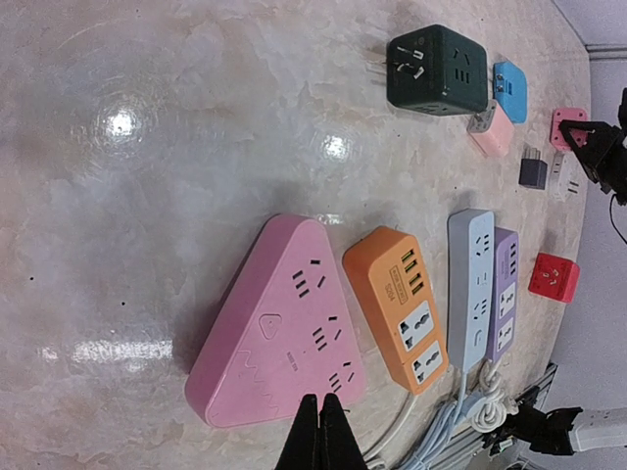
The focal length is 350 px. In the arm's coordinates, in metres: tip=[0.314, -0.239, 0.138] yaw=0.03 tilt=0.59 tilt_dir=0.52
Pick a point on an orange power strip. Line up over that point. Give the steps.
Orange power strip: at (386, 271)
Going straight down, the gripper lands at: (208, 286)
Gap right in the picture ≈ 0.114 m
Gap up in the picture ≈ -0.001 m
Picture right, in the arm's axes = (cos(yaw), sin(yaw)) = (cos(0.03), sin(0.03)) = (1.000, 0.030)
Picture up, in the arm's axes = (-sin(yaw), cos(yaw)) = (-0.030, 1.000)
Move = gap right × picture right + gap up × picture up = 0.114 × (1.000, 0.030) + (-0.001) × (-0.030, 1.000) = (0.114, 0.002) m
Goal = tip + move = (0.314, -0.239) + (0.114, 0.002) = (0.428, -0.237) m
Length of the move = √(0.114² + 0.002²) = 0.114 m
Lined up before moving (within 0.02 m)? 0.114 ≥ 0.02, so no
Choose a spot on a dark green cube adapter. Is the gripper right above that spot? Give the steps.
Dark green cube adapter: at (436, 68)
Going straight down, the gripper lands at: (208, 286)
Gap right in the picture ≈ 0.138 m
Gap up in the picture ≈ 0.137 m
Picture right, in the arm's axes = (cos(yaw), sin(yaw)) = (cos(0.03), sin(0.03)) = (1.000, 0.030)
Picture up, in the arm's axes = (-sin(yaw), cos(yaw)) = (-0.030, 1.000)
Move = gap right × picture right + gap up × picture up = 0.138 × (1.000, 0.030) + 0.137 × (-0.030, 1.000) = (0.134, 0.141) m
Goal = tip + move = (0.314, -0.239) + (0.134, 0.141) = (0.448, -0.098) m
Length of the move = √(0.134² + 0.141²) = 0.195 m
Lined up (within 0.02 m)? 0.195 ≥ 0.02, so no
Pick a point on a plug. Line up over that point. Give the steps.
Plug: at (491, 127)
Going straight down, the gripper lands at: (208, 286)
Gap right in the picture ≈ 0.248 m
Gap up in the picture ≈ 0.110 m
Picture right, in the arm's axes = (cos(yaw), sin(yaw)) = (cos(0.03), sin(0.03)) = (1.000, 0.030)
Picture up, in the arm's axes = (-sin(yaw), cos(yaw)) = (-0.030, 1.000)
Move = gap right × picture right + gap up × picture up = 0.248 × (1.000, 0.030) + 0.110 × (-0.030, 1.000) = (0.245, 0.117) m
Goal = tip + move = (0.314, -0.239) + (0.245, 0.117) = (0.559, -0.122) m
Length of the move = √(0.245² + 0.117²) = 0.272 m
Lined up before moving (within 0.02 m)? 0.272 ≥ 0.02, so no
